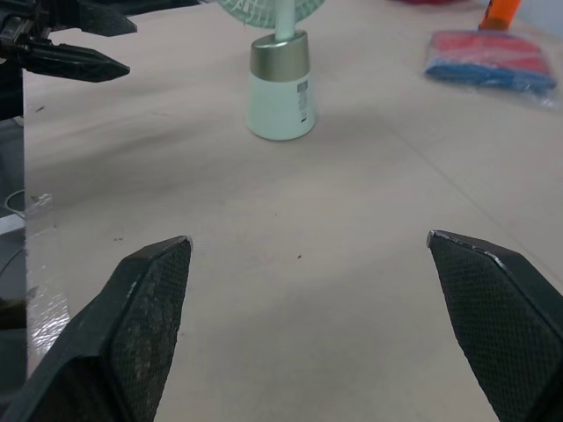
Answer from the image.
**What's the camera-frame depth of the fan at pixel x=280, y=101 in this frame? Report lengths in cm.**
That's 34.7 centimetres.

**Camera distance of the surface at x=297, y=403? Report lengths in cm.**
21.3 centimetres from the camera.

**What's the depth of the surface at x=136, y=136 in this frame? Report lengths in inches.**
I'd say 15.2 inches.

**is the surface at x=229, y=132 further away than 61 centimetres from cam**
No.

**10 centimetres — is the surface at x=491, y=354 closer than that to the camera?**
Yes.

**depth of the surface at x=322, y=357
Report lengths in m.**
About 0.230 metres.

